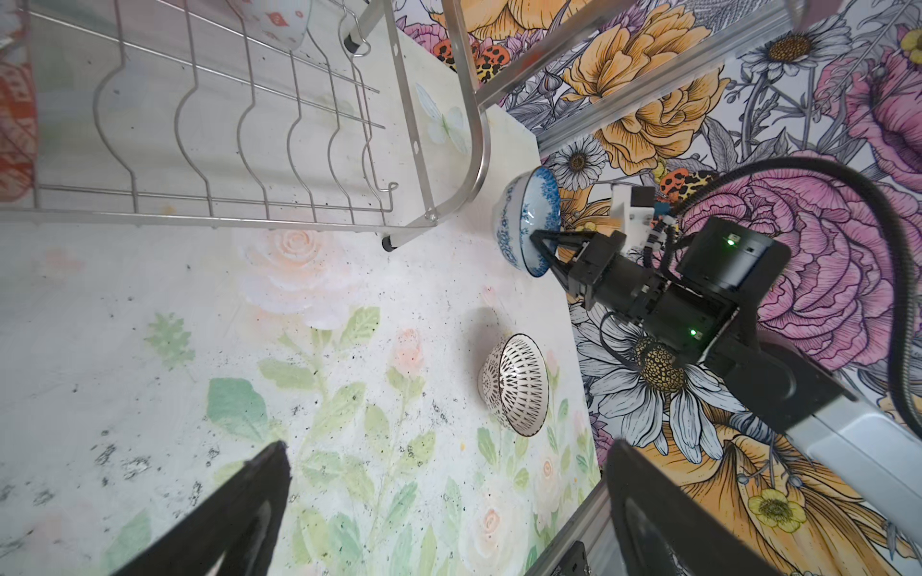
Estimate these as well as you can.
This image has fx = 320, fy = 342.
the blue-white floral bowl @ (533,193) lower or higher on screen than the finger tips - Higher
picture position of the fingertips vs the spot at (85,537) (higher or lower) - Higher
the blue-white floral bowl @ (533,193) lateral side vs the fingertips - Right
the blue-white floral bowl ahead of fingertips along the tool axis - 0.317 meters
